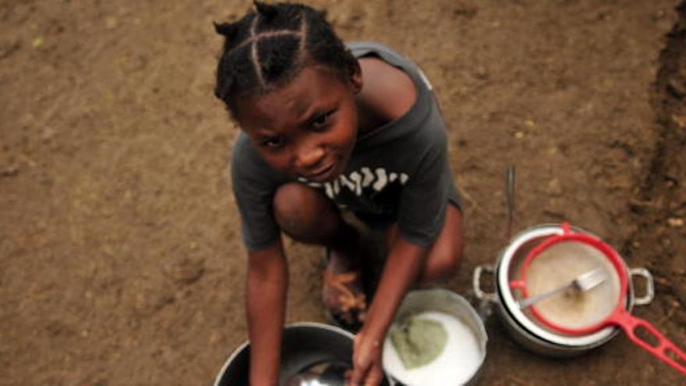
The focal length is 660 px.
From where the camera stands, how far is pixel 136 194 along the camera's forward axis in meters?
1.96

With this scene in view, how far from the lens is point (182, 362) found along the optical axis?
1683mm

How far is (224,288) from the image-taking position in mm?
1774

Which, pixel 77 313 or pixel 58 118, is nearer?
pixel 77 313

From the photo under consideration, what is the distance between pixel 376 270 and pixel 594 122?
2.45ft

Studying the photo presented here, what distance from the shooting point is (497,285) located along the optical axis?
1479 millimetres

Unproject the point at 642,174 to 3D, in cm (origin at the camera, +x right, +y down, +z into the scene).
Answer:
(80, -5, 176)

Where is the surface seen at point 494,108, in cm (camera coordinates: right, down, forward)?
(45, -25, 193)

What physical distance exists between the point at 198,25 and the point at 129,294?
0.99 m

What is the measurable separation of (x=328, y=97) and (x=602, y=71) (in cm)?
126

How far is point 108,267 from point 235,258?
14.5 inches

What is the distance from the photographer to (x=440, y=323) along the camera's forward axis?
5.20 feet

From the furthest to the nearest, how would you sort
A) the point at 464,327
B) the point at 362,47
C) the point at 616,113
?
the point at 616,113, the point at 464,327, the point at 362,47

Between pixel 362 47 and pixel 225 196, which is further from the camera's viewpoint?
pixel 225 196

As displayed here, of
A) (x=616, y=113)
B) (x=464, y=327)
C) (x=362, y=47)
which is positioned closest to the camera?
(x=362, y=47)

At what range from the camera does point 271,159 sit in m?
1.04

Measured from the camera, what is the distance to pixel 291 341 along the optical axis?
153 centimetres

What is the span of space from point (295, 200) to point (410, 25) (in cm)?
100

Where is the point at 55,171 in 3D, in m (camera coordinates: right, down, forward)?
(-0.89, -0.07, 2.05)

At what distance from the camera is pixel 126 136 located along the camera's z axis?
6.84 feet

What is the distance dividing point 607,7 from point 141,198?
154 cm

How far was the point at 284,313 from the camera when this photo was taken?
4.71 feet
